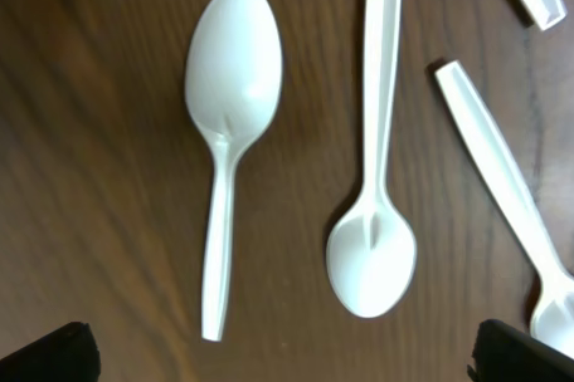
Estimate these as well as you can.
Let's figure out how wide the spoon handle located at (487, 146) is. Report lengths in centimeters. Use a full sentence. The spoon handle located at (487, 146) is roughly 1.3 centimeters across.
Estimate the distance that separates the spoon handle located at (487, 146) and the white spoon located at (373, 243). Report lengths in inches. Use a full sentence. A straight line from the spoon handle located at (487, 146) to the white spoon located at (373, 243) would be 2.3 inches long.
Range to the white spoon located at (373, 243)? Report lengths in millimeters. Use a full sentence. The white spoon located at (373, 243) has a depth from the camera of 178 millimeters.
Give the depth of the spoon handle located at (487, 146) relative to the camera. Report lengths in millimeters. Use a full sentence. From where the picture was taken, the spoon handle located at (487, 146) is about 154 millimeters away.
